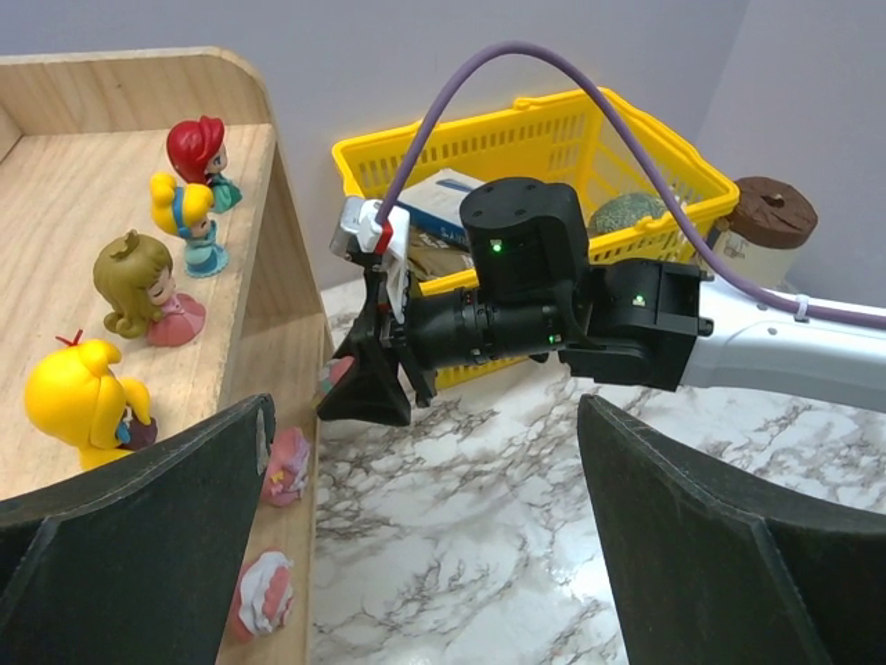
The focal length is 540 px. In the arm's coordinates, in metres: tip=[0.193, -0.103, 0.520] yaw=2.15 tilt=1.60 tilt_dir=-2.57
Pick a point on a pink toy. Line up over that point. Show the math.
Pink toy: at (291, 449)
Going straight down, the gripper lands: below the picture
Offset right in the picture ≈ -0.113 m
Offset up in the picture ≈ 0.124 m
Picture right, in the arm's axes = (cos(yaw), sin(yaw)) = (cos(2.15), sin(2.15)) = (-0.547, 0.837)
Picture up, in the arm's axes = (-sin(yaw), cos(yaw)) = (-0.837, -0.547)
Move = offset right × picture right + offset up × picture up = -0.113 × (-0.547, 0.837) + 0.124 × (-0.837, -0.547) = (-0.042, -0.162) m
Target = tip + move = (0.193, -0.103) + (-0.042, -0.162) = (0.151, -0.265) m
Length of the move = √((-0.042)² + (-0.162)²) = 0.167 m
Lined up before the move (within 0.02 m)? 0.167 ≥ 0.02, so no
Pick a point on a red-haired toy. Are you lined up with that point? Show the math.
Red-haired toy: at (195, 142)
Going straight down, the gripper lands: below the picture
Offset right in the picture ≈ -0.139 m
Offset up in the picture ≈ 0.208 m
Picture right, in the arm's axes = (cos(yaw), sin(yaw)) = (cos(2.15), sin(2.15)) = (-0.547, 0.837)
Picture up, in the arm's axes = (-sin(yaw), cos(yaw)) = (-0.837, -0.547)
Move = offset right × picture right + offset up × picture up = -0.139 × (-0.547, 0.837) + 0.208 × (-0.837, -0.547) = (-0.098, -0.230) m
Target = tip + move = (0.193, -0.103) + (-0.098, -0.230) = (0.095, -0.333) m
Length of the move = √((-0.098)² + (-0.230)²) = 0.250 m
Lined up (within 0.02 m)? 0.250 ≥ 0.02, so no
